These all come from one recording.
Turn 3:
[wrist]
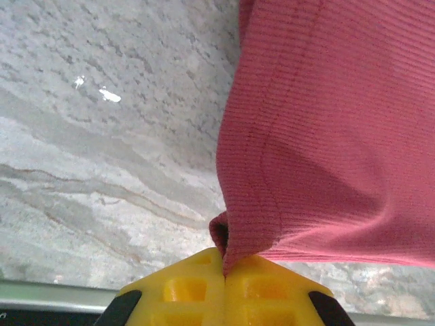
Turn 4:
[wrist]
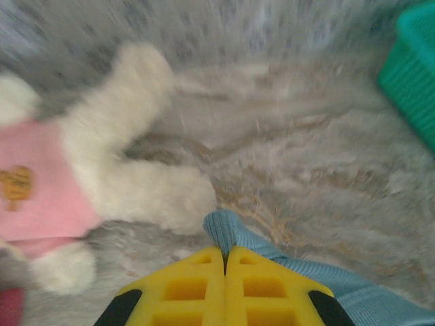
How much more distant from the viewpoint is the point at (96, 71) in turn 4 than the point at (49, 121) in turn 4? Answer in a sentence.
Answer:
The point at (96, 71) in turn 4 is farther by 10.1 cm.
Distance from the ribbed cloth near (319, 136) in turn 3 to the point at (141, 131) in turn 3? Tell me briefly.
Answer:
Best guess: 6.8 cm.
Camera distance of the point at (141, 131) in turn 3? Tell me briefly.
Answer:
Approximately 9.8 cm.
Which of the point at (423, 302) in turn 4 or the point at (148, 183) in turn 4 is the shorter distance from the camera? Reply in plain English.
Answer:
The point at (148, 183) in turn 4, by the look of it.
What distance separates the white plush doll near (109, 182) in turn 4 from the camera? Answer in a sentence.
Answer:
I'd estimate 25.9 cm.
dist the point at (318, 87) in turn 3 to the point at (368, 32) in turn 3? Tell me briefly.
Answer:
Looks like 2.2 cm.
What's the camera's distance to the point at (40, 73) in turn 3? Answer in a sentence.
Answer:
Its depth is about 8.2 cm.
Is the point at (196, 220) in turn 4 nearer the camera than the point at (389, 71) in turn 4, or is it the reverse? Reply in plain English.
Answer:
The point at (196, 220) in turn 4, by the look of it.
